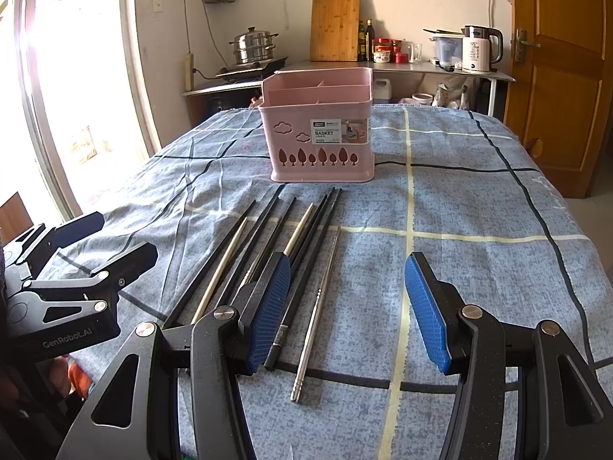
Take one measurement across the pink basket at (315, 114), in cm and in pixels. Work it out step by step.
True span ≈ 13.9 cm
Edge pixels: (263, 127), (369, 124)
Span in pixels = √((369 − 263)² + (127 − 124)²) = 106 px
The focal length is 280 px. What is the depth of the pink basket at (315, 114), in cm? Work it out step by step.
Distance = focal length × true span ÷ span in pixels = 280 × 13.9 ÷ 106 = 36.7 cm
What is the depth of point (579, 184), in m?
1.373
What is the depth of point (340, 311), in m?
0.206
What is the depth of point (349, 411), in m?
0.135
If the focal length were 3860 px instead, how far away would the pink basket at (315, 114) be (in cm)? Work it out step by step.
Distance = focal length × true span ÷ span in pixels = 3860 × 13.9 ÷ 106 = 506.2 cm
